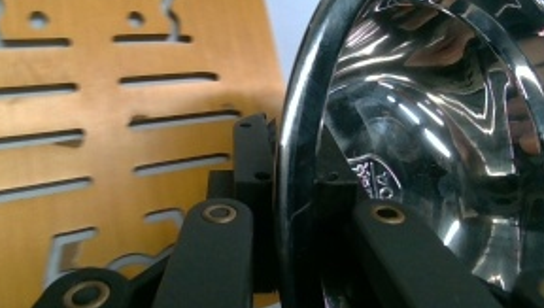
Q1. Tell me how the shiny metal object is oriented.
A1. Tilted up on its edge

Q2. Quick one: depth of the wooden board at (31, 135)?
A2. approx. 11.6 centimeters

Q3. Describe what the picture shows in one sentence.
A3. A black gripper holds the rim of a shiny, curved metal object that looks like a bowl, next to an orange-brown board with slots cut into it.

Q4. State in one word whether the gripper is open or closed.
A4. Closed

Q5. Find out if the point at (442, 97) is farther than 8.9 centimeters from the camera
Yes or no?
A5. yes

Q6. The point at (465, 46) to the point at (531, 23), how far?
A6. approx. 2.1 centimeters

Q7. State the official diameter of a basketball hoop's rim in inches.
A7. 18 inches

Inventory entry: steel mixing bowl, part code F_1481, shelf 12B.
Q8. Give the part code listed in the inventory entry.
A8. F_1481

